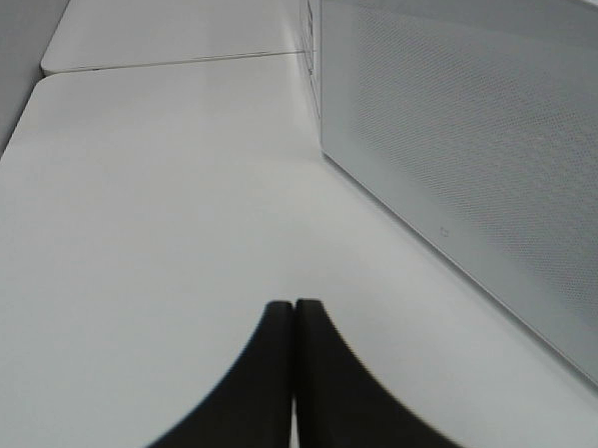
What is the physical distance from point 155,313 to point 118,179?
16.4cm

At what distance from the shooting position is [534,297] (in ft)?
1.13

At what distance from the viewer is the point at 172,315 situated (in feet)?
1.24

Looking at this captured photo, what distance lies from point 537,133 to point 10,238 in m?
0.42

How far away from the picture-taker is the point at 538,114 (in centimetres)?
27.1

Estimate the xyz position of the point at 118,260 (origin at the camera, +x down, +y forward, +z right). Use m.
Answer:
(0.031, 0.416, -0.151)

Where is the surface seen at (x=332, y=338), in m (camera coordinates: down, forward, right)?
(0.023, 0.099, 0.007)

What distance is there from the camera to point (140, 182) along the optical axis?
47.5cm

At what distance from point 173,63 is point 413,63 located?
1.227 ft

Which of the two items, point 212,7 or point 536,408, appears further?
point 212,7

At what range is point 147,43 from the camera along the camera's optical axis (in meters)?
0.64

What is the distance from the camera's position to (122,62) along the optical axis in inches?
24.17

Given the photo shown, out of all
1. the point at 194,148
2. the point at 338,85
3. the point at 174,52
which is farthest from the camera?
the point at 174,52

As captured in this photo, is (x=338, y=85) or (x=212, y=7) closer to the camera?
(x=338, y=85)

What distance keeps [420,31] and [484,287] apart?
0.640ft

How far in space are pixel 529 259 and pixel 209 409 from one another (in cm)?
30.5

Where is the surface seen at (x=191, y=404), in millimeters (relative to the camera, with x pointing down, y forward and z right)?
(120, 334, -71)

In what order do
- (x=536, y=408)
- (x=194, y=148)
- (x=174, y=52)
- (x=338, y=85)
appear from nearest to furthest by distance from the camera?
(x=536, y=408), (x=338, y=85), (x=194, y=148), (x=174, y=52)

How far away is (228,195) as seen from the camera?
1.504 ft

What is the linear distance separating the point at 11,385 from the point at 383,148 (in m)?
0.32

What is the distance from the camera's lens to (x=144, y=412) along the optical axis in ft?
1.09

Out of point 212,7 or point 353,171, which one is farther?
point 212,7

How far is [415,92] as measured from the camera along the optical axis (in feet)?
1.11
